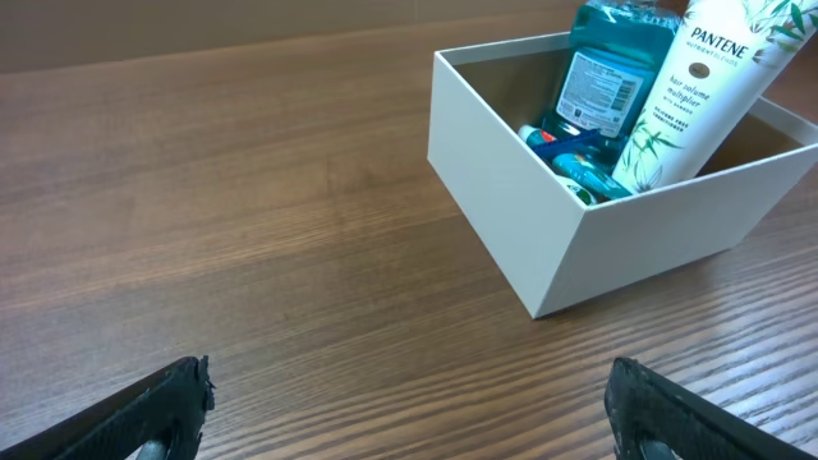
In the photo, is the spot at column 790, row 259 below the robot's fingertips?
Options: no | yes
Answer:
no
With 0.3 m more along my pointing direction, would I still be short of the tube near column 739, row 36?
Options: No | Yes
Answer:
No
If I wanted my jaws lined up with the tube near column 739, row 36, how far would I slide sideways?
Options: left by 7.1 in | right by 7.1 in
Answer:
right by 7.1 in
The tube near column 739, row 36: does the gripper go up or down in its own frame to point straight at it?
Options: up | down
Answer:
up
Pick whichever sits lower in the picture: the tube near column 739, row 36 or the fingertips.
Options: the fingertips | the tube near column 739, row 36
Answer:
the fingertips
